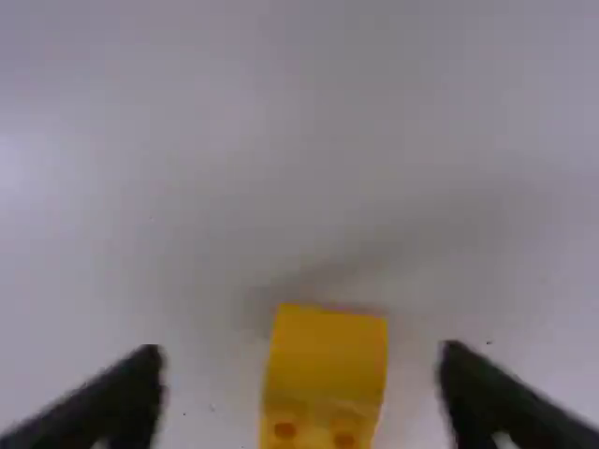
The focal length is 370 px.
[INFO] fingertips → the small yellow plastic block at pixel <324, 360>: 0.6 cm.
